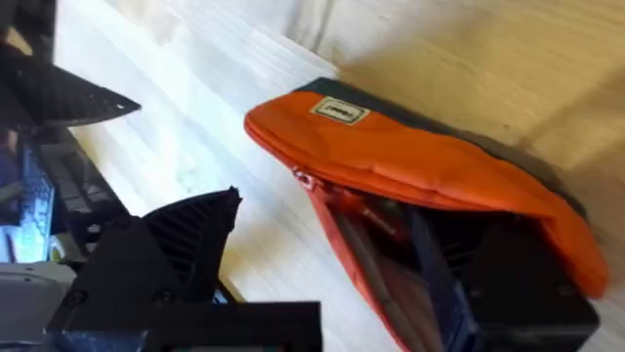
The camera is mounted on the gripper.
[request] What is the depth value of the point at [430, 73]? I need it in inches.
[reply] Approximately 9.8 inches.
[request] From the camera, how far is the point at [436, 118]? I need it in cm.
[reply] Maybe 25.1 centimeters.
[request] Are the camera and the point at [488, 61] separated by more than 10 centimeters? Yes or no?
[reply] yes
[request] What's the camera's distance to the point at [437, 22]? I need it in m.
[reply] Around 0.244 meters.
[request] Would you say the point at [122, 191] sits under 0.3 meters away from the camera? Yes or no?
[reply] no
